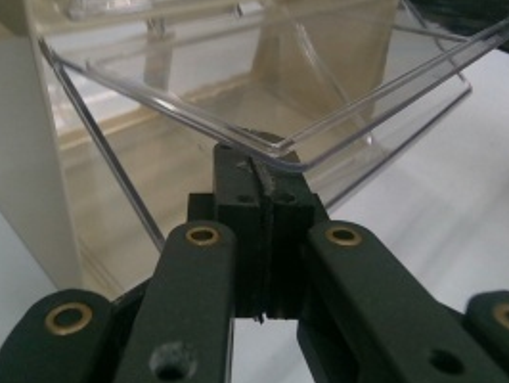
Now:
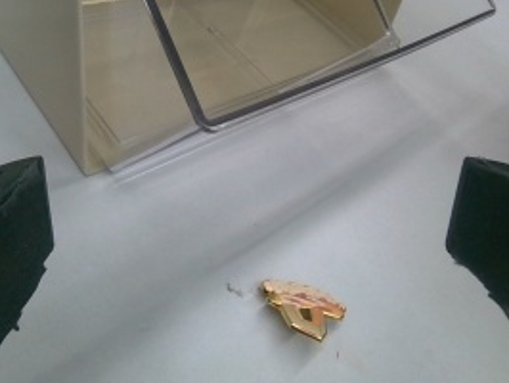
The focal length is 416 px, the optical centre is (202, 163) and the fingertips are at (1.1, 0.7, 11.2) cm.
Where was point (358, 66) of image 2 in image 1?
[354, 183]
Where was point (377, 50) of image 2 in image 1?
[365, 160]
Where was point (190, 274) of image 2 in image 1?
out of view
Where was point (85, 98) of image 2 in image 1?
[80, 246]
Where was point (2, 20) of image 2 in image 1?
out of view
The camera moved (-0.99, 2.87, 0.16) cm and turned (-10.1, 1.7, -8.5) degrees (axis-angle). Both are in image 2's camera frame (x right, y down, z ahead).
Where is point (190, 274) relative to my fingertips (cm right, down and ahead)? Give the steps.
Same point in image 1: out of view, so can't triangulate
Depth by eye ≈ 17.9 cm
Right of the camera = (x - centre x) × depth / focal length = (190 - 202) × 17.9 / 416 = -0.5 cm
Down from the camera = (y - centre y) × depth / focal length = (274 - 163) × 17.9 / 416 = 4.8 cm
From the fingertips = (right, down, depth) - fingertips = (-0.5, 4.8, 17.9) - (1.1, 0.7, 11.2) = (-1.6, 4.1, 6.7) cm
Would closing now pinch that exact spot? no
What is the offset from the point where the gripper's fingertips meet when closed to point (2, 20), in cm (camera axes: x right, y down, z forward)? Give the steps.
Same point in image 1: out of view, so can't triangulate
Depth by eye ≈ 20.6 cm
Right of the camera ≈ -10.0 cm
Down from the camera ≈ -7.2 cm
From the fingertips = (right, down, depth) - fingertips = (-10.0, -7.2, 20.6) - (1.1, 0.7, 11.2) = (-11.1, -7.9, 9.4) cm
Would closing now pinch that exact spot? no
